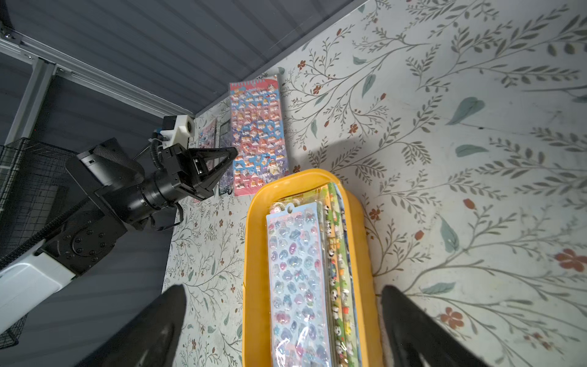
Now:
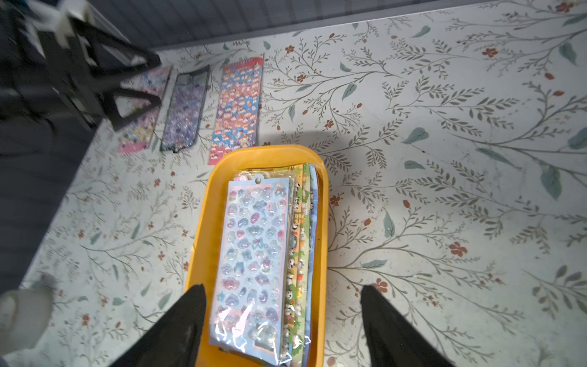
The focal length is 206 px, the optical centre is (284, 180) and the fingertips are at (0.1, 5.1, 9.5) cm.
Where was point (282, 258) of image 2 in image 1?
[322, 290]
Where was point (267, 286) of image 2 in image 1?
[313, 321]
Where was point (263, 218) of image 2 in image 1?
[299, 248]
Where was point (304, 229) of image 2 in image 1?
[341, 255]
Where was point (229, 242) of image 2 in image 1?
[275, 275]
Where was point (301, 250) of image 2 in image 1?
[342, 278]
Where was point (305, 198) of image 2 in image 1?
[337, 220]
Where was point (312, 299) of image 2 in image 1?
[361, 335]
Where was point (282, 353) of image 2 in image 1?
out of view
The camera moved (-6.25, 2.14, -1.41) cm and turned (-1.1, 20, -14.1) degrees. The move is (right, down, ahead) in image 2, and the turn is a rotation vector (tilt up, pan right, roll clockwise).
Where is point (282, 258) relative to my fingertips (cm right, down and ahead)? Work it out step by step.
Match in image 1: (322, 290)
Lens distortion: small
Without the rotation = (322, 290) rotated by (1.1, -20, 14.1) degrees = (222, 284)
Parallax in x = 222 - 282 = -60 px
Pixels from centre = 222 - 284 = -62 px
Depth = (focal length × move right - pixels from centre × move ahead) / parallax = (206 × (-6.25) - (-62) × (-1.41)) / (-60) = (-1287.5 - 87.42) / (-60) = -1374.92 / (-60) = 22.9 cm
Right of the camera ≈ -0.2 cm
Down from the camera ≈ 8.2 cm
Offset = (right, down, depth) - fingertips = (-0.2, 8.2, 22.9) - (0.1, 5.1, 9.5) = (-0.3, 3.1, 13.4) cm
If I closed now, would that point be between the fingertips? no
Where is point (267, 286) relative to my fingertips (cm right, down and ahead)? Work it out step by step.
Match in image 1: (313, 321)
Lens distortion: small
Without the rotation = (313, 321) rotated by (1.1, -20, 14.1) degrees = (205, 315)
Parallax in x = 205 - 267 = -62 px
Pixels from centre = 205 - 284 = -79 px
Depth = (focal length × move right - pixels from centre × move ahead) / parallax = (206 × (-6.25) - (-79) × (-1.41)) / (-62) = (-1287.5 - 111.39) / (-62) = -1398.89 / (-62) = 22.6 cm
Right of the camera ≈ -1.9 cm
Down from the camera ≈ 10.9 cm
Offset = (right, down, depth) - fingertips = (-1.9, 10.9, 22.6) - (0.1, 5.1, 9.5) = (-2.0, 5.8, 13.1) cm
If I closed now, would that point be between the fingertips? no
